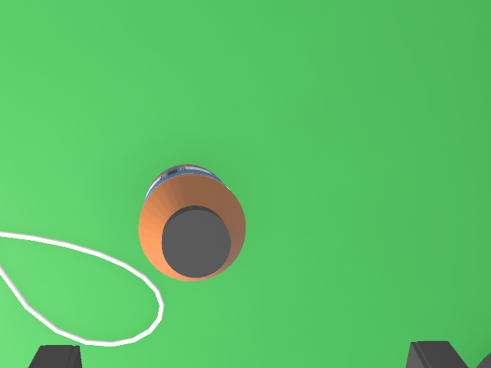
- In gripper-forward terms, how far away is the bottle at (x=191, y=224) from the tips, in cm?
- Roughly 10.9 cm.
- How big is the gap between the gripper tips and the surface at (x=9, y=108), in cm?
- 25.9 cm away.
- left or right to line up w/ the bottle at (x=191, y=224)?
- Left, I think.
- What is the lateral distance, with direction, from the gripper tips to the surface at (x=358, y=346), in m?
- Close to 0.095 m right.
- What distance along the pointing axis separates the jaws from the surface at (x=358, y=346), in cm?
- 18.8 cm ahead.
